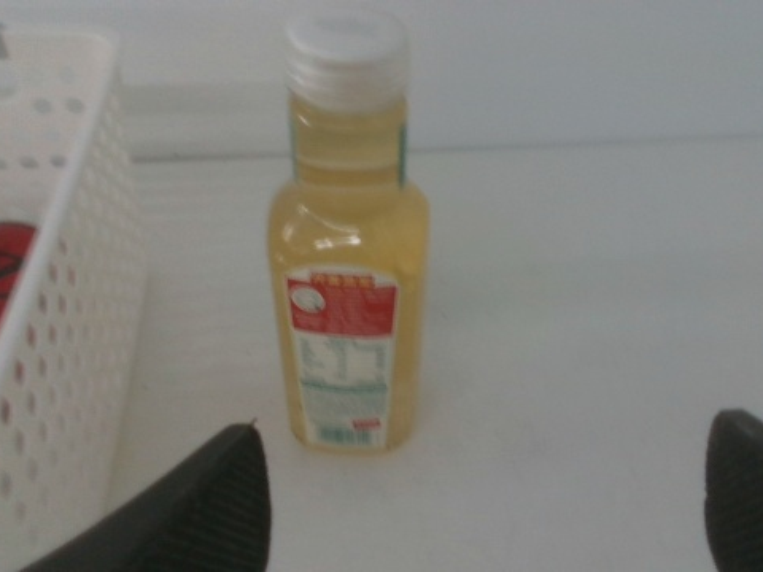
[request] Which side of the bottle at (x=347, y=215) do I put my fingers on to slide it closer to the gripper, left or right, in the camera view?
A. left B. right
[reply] A. left
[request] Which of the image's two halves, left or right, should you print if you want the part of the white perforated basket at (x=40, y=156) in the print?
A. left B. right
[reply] A. left
